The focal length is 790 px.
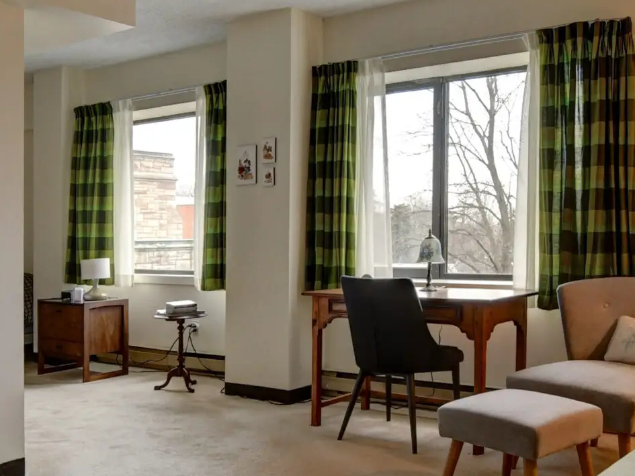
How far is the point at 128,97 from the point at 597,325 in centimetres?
448

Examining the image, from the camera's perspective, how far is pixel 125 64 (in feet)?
22.7

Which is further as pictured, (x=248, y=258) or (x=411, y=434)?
(x=248, y=258)

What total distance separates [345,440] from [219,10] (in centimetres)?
296

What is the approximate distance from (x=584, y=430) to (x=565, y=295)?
4.15 ft

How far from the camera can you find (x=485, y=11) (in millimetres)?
4806

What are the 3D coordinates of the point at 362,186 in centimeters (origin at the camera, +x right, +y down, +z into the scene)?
(32, -33, 531)

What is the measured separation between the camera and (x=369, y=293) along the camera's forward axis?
405 cm

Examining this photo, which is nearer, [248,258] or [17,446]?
[17,446]

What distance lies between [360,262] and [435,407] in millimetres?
1091

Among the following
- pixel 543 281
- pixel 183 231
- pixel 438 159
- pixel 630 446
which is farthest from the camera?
pixel 183 231

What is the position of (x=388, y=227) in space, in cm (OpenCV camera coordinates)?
(50, -6, 533)

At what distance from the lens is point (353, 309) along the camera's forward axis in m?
4.15

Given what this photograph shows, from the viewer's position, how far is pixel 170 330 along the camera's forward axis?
6.65m

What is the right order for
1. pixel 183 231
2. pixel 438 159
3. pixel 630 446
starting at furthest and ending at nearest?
pixel 183 231, pixel 438 159, pixel 630 446

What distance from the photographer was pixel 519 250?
463cm

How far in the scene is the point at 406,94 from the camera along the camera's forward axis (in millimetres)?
5404

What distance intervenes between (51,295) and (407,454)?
4326 mm

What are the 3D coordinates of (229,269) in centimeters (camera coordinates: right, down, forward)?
(-60, 23, 559)

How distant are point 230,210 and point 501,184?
1906 mm

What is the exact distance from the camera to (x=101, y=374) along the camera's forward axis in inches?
254

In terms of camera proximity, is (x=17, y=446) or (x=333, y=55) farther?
(x=333, y=55)

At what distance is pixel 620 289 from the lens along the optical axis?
3.96 meters
